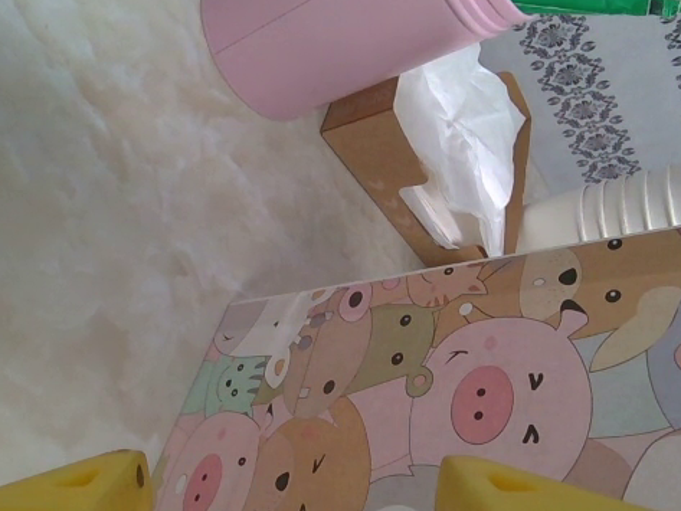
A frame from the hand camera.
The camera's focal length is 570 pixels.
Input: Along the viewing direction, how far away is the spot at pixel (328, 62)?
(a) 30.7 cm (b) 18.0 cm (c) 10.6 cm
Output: a
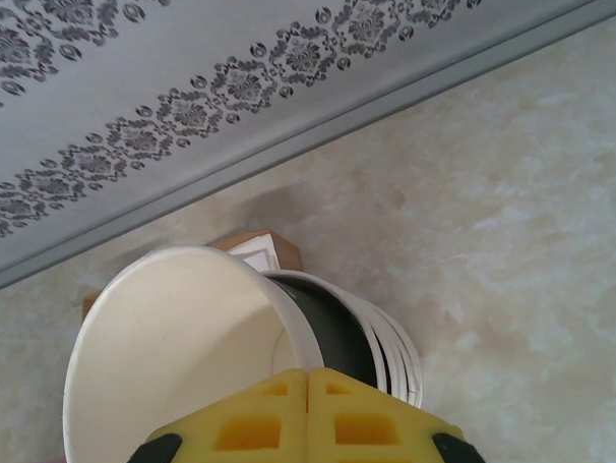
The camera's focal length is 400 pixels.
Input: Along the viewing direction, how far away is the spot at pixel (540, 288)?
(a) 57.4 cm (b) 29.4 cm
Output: b
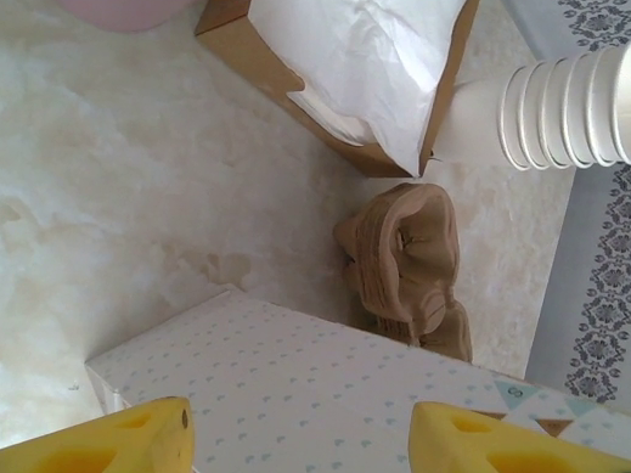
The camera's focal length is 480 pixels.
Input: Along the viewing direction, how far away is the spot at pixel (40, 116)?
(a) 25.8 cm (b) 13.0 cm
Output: a
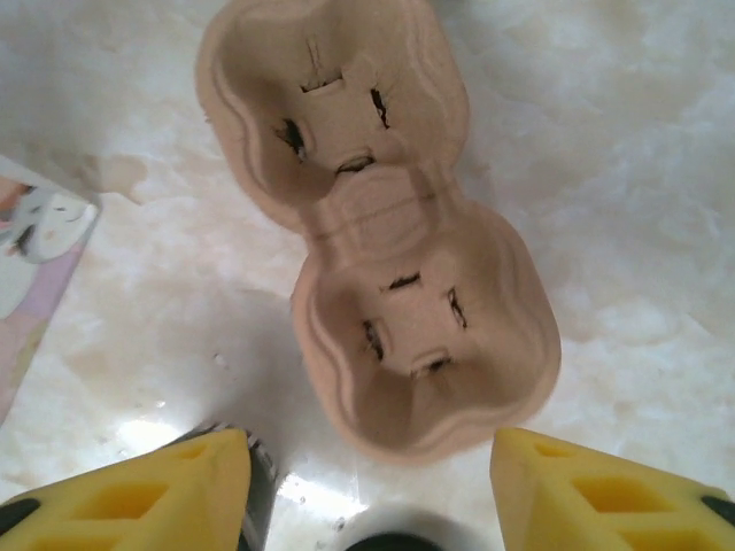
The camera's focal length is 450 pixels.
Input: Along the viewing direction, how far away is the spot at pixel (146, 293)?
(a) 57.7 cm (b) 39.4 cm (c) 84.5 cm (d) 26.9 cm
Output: d
